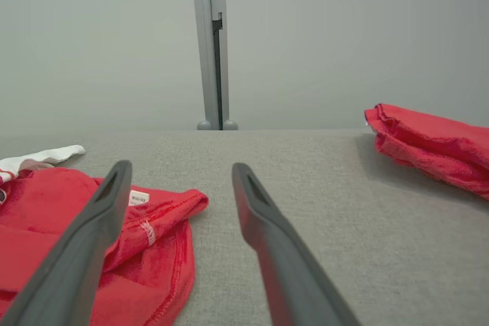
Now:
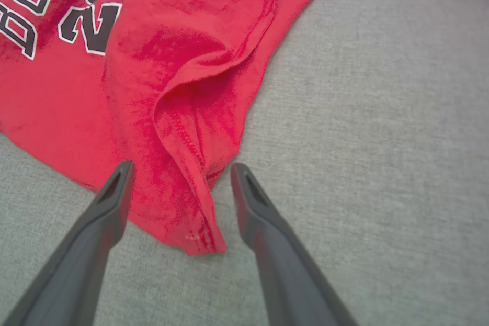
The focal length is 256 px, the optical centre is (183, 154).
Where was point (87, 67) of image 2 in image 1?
hidden
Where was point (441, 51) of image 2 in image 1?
[398, 273]
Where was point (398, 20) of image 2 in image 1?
[350, 230]
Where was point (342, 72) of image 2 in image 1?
hidden
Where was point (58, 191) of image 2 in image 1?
out of view
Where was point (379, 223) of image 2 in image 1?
out of view
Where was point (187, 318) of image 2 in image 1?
out of view
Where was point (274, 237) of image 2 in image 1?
on the gripper
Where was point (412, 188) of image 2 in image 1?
out of view
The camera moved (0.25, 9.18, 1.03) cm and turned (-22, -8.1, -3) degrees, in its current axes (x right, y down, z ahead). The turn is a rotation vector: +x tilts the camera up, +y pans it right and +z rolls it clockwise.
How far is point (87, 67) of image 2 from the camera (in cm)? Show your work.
Match in image 1: hidden, so can't triangulate
Estimated depth ≈ 20.9 cm
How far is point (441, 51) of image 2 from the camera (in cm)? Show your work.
Match in image 1: (398, 273)
Lens distortion: too large to triangulate
Estimated depth ≈ 15.7 cm
